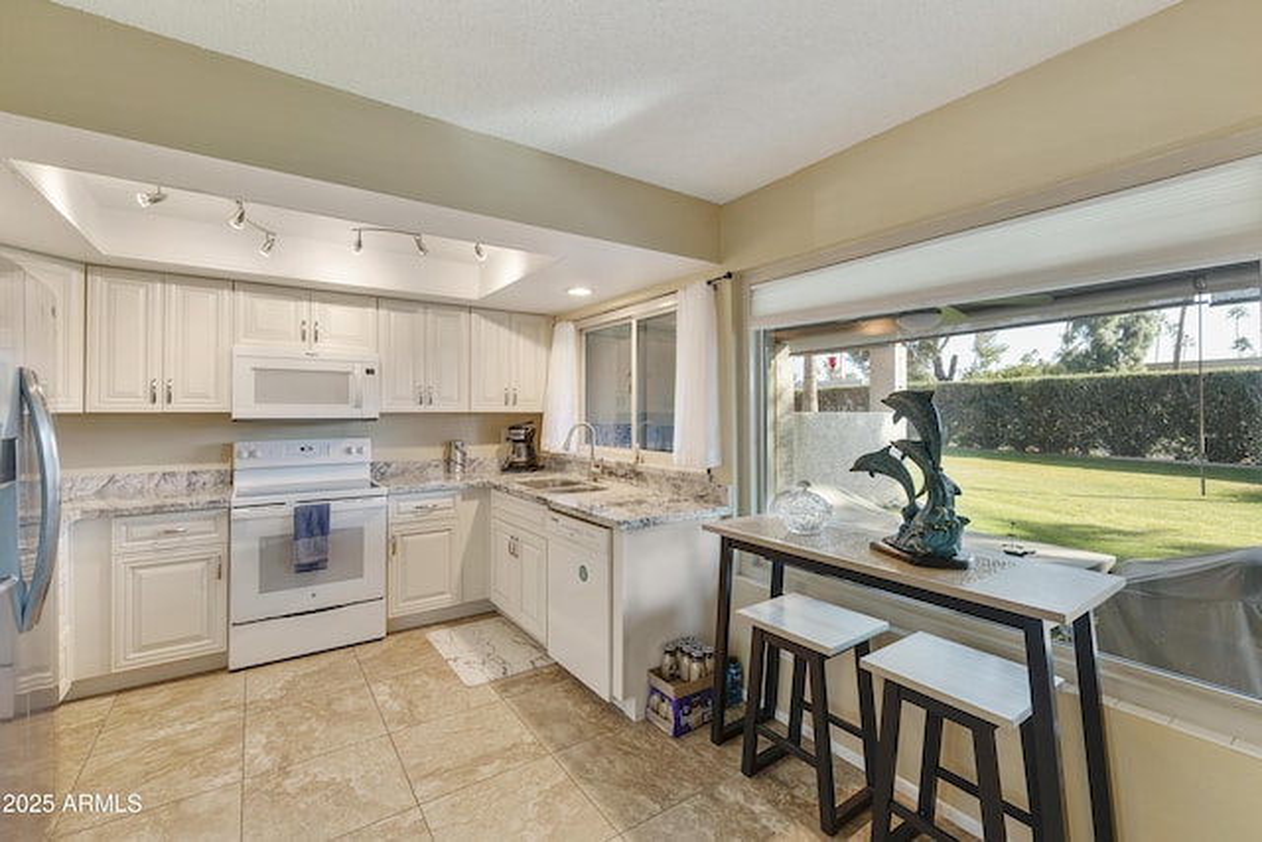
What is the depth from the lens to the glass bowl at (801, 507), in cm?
211.1
